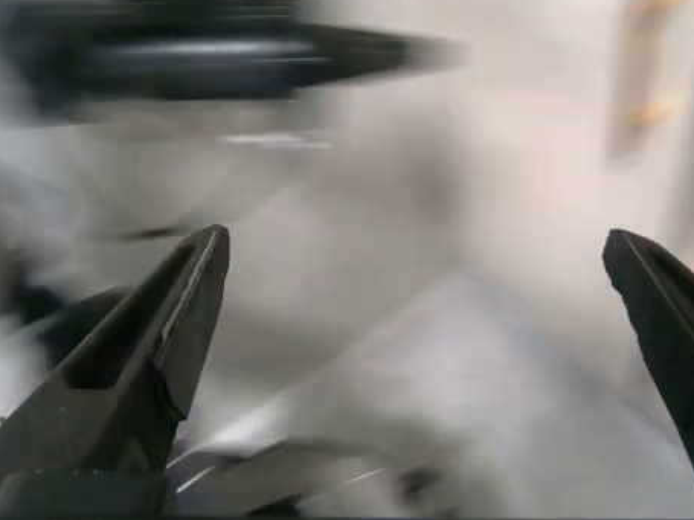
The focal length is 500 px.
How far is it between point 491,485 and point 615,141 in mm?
629

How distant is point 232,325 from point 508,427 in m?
0.543

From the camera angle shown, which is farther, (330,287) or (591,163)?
(330,287)

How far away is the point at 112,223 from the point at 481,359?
2.278 feet

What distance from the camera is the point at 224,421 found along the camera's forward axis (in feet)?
3.663

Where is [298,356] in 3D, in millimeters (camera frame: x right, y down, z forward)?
(-103, 209, 1099)

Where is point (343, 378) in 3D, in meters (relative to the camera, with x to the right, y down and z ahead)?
(-0.004, 0.263, 1.112)

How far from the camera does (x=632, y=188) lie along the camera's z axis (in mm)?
477

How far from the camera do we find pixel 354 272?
1.012 m

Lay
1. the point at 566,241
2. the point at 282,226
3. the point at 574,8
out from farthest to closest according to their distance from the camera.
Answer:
the point at 282,226, the point at 566,241, the point at 574,8

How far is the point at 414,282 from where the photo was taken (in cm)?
109.8

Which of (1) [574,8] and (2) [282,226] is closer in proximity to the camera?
(1) [574,8]

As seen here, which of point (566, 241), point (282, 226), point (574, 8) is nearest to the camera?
point (574, 8)

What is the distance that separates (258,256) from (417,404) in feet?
1.410

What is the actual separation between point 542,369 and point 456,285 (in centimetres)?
26.4

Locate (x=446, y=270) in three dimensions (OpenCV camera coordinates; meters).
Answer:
(0.225, 0.024, 1.114)

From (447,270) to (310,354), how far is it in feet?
1.175

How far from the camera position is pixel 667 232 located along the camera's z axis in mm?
476

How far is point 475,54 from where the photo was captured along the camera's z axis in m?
0.605

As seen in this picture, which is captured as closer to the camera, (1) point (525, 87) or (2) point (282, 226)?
(1) point (525, 87)

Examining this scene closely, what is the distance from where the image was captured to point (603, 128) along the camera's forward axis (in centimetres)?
47.2

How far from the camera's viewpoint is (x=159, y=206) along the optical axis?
78.0 cm

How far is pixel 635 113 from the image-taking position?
422mm
